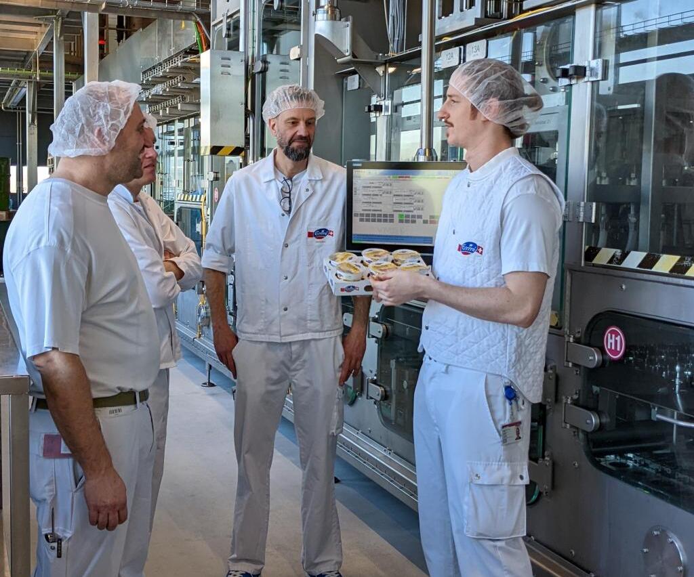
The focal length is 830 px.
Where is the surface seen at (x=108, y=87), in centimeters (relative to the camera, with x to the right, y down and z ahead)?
(-58, -49, 203)

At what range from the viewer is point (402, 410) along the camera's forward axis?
362 cm

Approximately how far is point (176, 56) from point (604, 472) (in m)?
4.99

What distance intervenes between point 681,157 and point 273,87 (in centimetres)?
272

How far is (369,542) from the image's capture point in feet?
10.9

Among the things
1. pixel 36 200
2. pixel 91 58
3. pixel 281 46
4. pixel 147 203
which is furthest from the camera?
pixel 91 58

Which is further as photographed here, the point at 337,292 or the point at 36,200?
the point at 337,292

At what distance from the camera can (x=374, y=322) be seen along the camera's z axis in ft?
12.3

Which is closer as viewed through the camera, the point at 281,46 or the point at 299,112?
the point at 299,112

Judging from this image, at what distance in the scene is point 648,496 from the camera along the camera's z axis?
94.1 inches

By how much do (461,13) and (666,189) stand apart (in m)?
1.10

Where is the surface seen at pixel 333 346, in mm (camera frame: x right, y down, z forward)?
(-46, 201, 2859)

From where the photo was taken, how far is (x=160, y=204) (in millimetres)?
8227

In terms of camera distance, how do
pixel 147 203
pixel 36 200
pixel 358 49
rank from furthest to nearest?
1. pixel 358 49
2. pixel 147 203
3. pixel 36 200

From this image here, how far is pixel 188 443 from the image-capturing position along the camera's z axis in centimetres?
462

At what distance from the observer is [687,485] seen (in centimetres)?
231

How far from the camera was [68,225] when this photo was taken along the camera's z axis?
175 centimetres

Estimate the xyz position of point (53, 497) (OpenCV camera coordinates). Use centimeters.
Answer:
(-66, 47, 186)

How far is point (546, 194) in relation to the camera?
209cm

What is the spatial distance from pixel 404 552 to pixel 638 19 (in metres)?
2.10

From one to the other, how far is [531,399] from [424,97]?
3.75 ft

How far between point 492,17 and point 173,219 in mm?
4931

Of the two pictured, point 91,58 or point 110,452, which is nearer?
point 110,452
